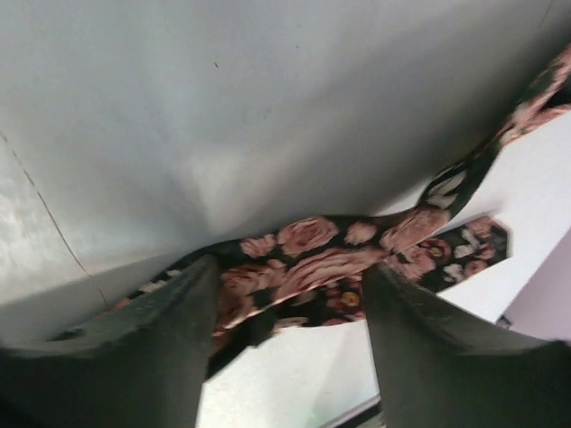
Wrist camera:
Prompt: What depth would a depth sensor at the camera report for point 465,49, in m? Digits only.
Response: 0.156

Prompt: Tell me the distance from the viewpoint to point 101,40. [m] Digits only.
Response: 0.091

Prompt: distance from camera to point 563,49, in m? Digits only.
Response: 0.193

